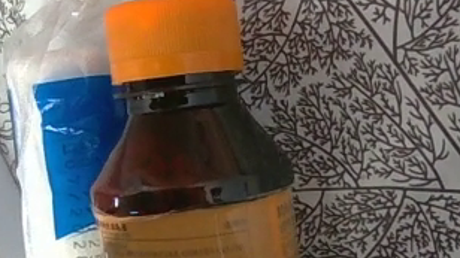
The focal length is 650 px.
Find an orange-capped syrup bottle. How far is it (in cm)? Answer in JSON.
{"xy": [193, 185], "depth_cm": 12.5}
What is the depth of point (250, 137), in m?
0.13
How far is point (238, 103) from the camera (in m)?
0.14
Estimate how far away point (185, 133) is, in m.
0.13
